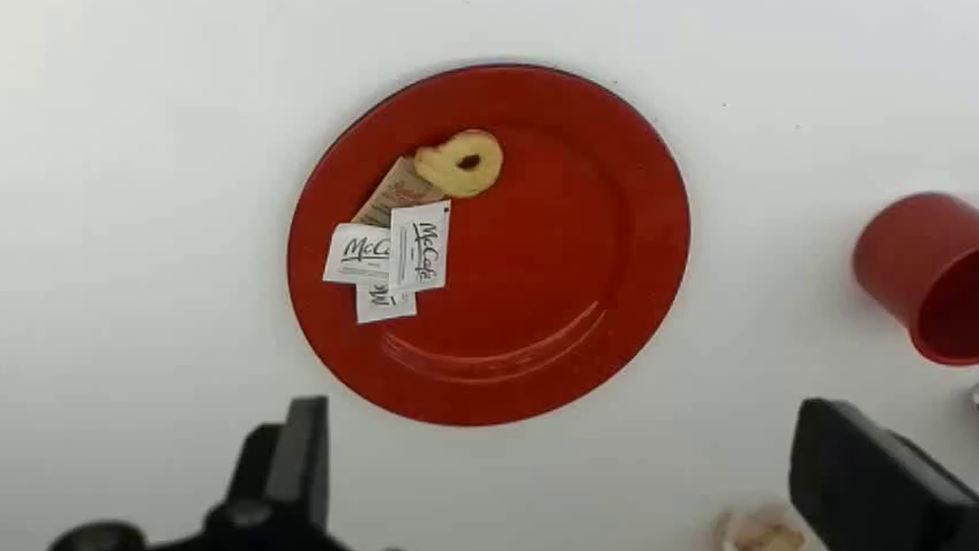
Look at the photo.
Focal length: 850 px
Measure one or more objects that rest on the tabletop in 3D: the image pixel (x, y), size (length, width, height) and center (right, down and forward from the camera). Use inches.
- red plate: [561, 273]; [10.1, 10.0, 0.9]; [-0.1, -0.4, 22.4] in

